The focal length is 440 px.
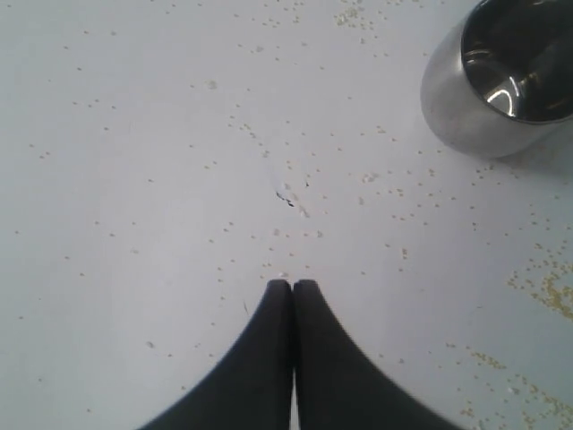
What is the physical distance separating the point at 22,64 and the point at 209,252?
0.578ft

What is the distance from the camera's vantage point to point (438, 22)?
28.3cm

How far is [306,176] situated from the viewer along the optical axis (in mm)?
274

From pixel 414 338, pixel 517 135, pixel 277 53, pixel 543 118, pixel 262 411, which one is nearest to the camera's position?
pixel 262 411

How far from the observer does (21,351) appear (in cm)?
26.8

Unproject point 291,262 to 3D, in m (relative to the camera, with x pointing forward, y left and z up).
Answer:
(0.267, -0.004, -0.041)

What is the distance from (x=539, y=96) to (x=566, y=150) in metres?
0.049

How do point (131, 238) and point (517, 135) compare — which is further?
point (131, 238)

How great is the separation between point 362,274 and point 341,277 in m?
0.012

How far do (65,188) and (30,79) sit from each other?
78 millimetres

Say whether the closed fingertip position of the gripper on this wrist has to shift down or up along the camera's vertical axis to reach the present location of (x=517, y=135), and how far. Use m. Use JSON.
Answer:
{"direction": "up", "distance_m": 0.060}

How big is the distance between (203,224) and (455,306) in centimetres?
15.8

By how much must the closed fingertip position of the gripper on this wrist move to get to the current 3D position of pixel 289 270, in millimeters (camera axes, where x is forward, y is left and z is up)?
(147, -1, -14)

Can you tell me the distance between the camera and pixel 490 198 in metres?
0.267

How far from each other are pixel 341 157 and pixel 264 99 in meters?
0.061

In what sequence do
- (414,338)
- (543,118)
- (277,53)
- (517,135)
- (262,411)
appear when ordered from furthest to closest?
(277,53) > (414,338) > (543,118) > (517,135) > (262,411)

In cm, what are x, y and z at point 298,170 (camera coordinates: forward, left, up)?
(27.5, -0.8, 1.5)

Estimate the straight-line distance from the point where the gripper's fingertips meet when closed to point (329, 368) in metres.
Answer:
0.045

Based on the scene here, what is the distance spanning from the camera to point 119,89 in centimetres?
28.7

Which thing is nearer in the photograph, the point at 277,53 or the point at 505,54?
the point at 505,54

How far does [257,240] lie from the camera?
10.63 inches

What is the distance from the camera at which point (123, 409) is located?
10.27 inches

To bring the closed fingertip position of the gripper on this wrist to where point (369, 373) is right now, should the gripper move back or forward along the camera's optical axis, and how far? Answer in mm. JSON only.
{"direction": "back", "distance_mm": 45}

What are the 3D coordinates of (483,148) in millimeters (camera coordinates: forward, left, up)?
(229, -102, 24)

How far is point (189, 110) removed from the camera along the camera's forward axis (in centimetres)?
28.3

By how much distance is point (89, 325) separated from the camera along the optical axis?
26.8cm
